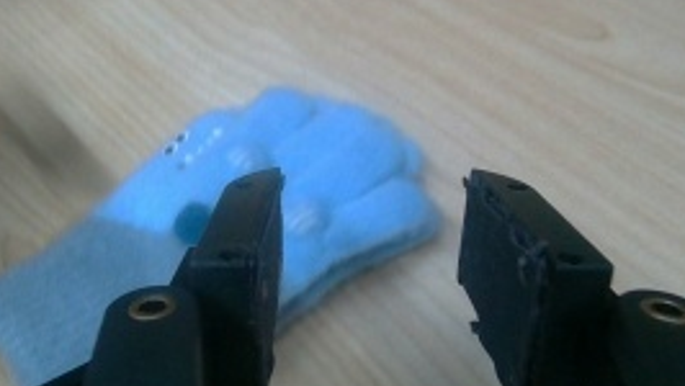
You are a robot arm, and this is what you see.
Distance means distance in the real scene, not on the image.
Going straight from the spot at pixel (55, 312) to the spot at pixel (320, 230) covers 8.3 cm.
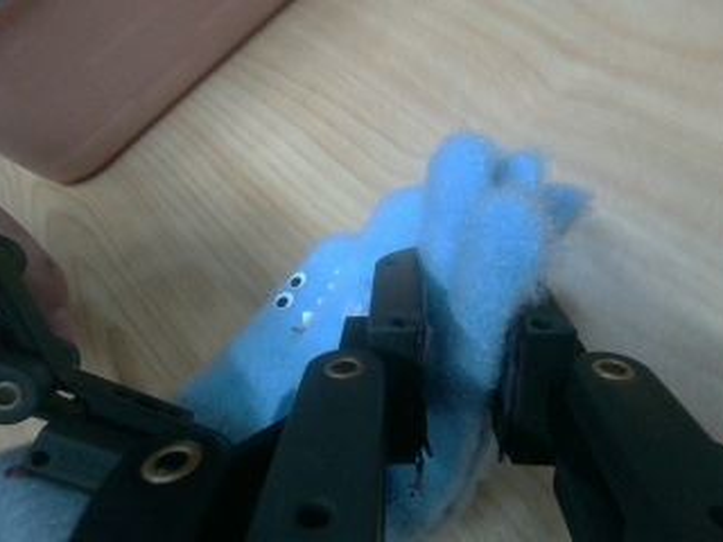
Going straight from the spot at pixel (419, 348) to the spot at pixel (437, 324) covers 1.4 cm.
